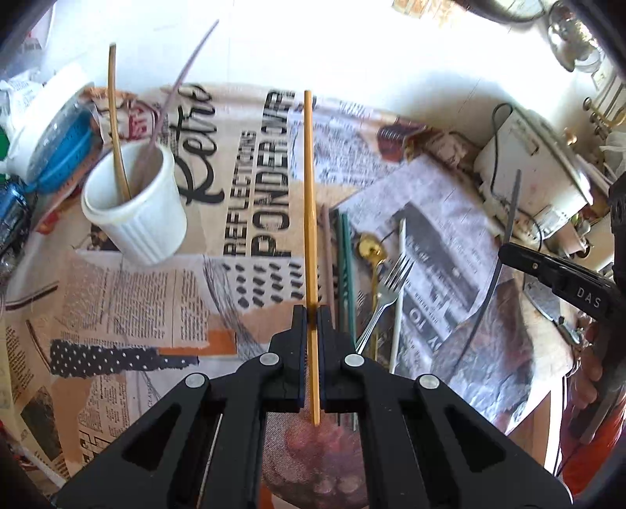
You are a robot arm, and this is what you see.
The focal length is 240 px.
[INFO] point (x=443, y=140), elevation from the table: 1.7 inches
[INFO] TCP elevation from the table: 3.6 inches
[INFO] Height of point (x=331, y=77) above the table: 3.3 inches
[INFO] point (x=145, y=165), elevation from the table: 3.1 inches
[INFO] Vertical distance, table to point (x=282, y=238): 0.0 inches
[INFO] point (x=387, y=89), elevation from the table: 3.5 inches
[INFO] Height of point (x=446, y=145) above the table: 1.6 inches
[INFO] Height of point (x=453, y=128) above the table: 2.4 inches
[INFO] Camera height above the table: 8.7 inches
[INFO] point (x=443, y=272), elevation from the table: 0.0 inches
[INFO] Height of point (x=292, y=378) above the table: 5.4 inches
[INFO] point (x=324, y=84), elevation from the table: 2.7 inches
